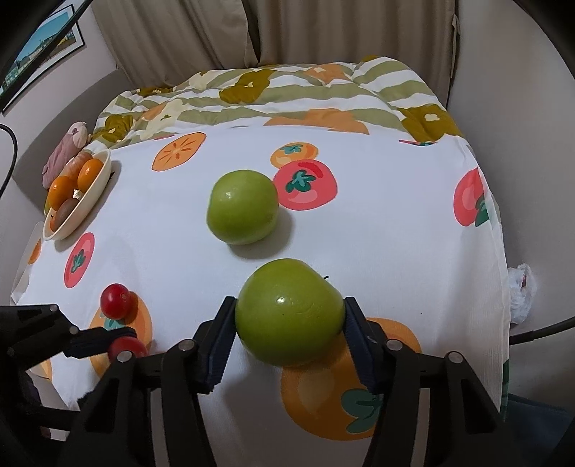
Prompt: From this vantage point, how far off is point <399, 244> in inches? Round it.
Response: About 6in.

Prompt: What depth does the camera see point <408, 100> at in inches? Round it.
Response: About 22in.

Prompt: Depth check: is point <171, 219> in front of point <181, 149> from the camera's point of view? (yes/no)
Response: Yes.

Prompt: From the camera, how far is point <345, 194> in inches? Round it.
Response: About 7in.

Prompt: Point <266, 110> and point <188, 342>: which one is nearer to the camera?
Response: Point <188, 342>.

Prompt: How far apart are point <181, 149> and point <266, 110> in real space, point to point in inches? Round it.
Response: About 19in.

